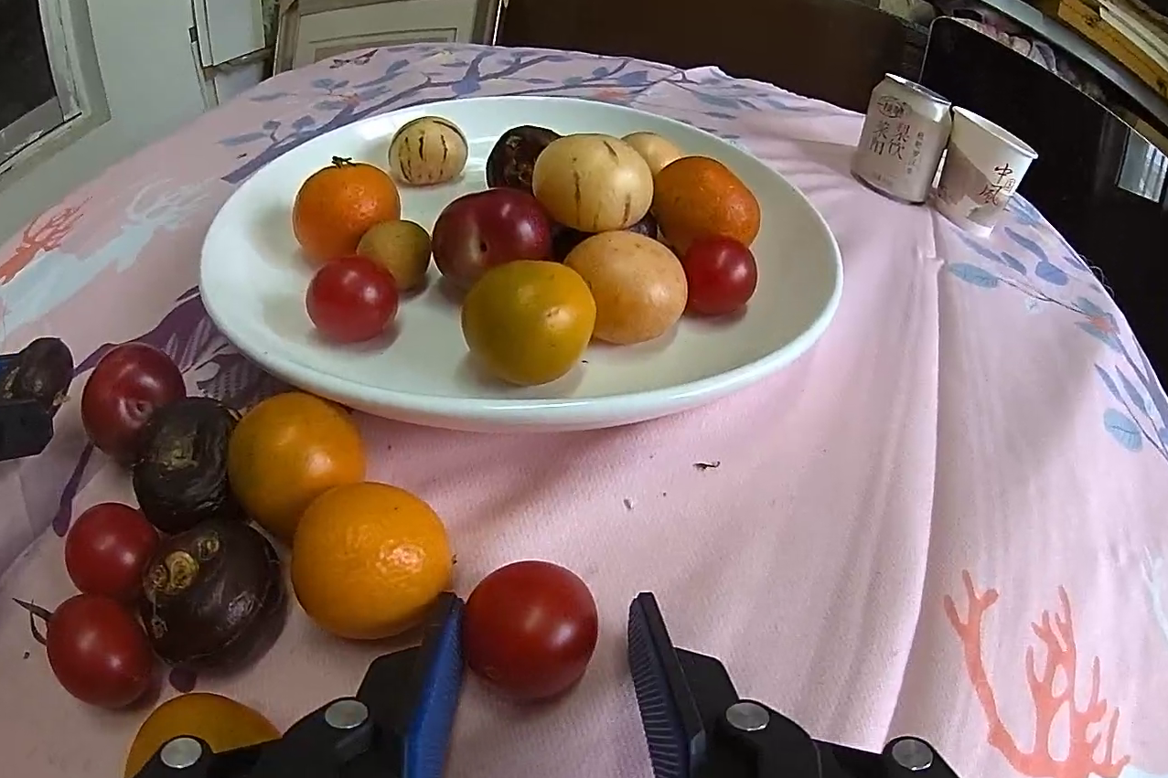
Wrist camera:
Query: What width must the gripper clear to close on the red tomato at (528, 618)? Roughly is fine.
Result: About 3 centimeters.
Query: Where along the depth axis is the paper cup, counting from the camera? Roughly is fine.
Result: About 26 centimeters.
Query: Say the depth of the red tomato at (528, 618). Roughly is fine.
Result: About 11 centimeters.
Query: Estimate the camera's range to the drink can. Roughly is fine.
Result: About 28 centimeters.
